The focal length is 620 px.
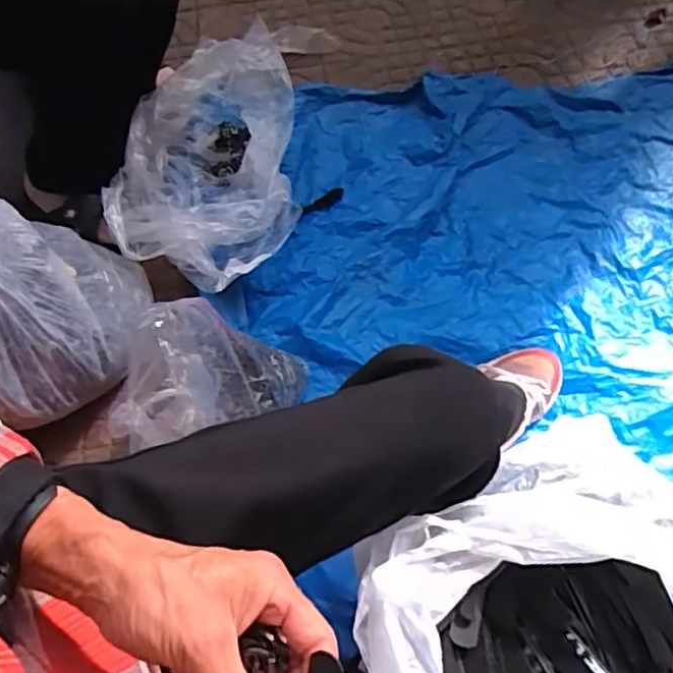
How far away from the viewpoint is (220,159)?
106.6 cm

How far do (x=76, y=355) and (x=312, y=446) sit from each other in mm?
445

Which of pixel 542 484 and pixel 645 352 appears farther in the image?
pixel 645 352

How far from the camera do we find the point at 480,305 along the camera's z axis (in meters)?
0.972

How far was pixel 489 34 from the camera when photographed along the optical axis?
129.5 cm

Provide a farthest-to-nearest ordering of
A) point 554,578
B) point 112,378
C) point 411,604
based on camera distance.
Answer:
point 112,378 → point 554,578 → point 411,604

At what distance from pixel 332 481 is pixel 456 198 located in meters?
0.757

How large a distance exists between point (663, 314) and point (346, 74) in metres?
0.743

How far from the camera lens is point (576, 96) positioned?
1167 millimetres

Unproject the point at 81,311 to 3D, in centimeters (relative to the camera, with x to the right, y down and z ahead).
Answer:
(-32.8, -3.3, 76.4)

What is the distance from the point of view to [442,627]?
0.458 m

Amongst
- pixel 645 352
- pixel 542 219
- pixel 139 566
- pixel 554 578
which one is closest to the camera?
pixel 139 566

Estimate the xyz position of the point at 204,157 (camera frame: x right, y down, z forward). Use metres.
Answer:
(-0.240, -0.324, 1.073)

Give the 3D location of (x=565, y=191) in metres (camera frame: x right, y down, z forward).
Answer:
(0.385, -0.249, 1.074)

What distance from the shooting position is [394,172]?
3.513 ft

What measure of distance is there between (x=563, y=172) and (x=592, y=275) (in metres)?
0.207

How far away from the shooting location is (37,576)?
303 millimetres

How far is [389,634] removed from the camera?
0.425m

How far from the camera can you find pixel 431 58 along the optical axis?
123.6cm

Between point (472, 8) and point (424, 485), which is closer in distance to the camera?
point (424, 485)

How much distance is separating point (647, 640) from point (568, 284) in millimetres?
616

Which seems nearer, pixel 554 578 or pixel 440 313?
pixel 554 578

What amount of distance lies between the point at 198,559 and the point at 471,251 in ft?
2.669
